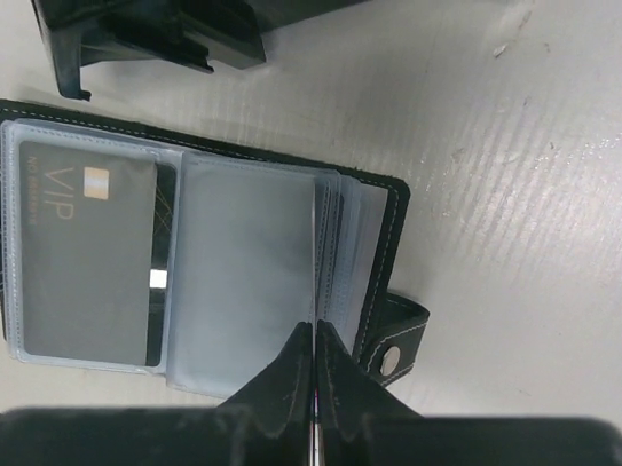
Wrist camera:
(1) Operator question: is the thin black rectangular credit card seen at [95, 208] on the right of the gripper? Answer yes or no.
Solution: No
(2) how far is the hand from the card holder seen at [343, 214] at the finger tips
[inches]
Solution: 1.6 inches
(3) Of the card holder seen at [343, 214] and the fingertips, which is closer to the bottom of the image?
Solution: The fingertips
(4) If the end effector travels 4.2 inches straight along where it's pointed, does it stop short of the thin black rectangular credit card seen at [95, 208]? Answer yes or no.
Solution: No
